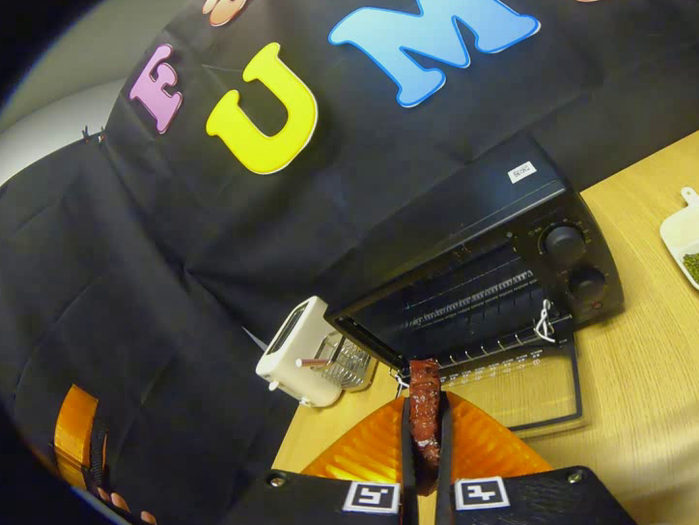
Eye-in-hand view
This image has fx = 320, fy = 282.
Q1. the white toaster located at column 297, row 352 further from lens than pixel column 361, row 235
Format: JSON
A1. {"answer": false}

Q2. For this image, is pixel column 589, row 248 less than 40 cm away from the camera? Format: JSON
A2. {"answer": true}

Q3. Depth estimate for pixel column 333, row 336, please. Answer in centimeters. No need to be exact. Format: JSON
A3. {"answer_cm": 56}

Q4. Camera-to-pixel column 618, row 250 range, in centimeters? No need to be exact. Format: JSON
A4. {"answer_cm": 29}

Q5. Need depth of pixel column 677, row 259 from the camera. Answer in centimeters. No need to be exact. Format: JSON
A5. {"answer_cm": 19}

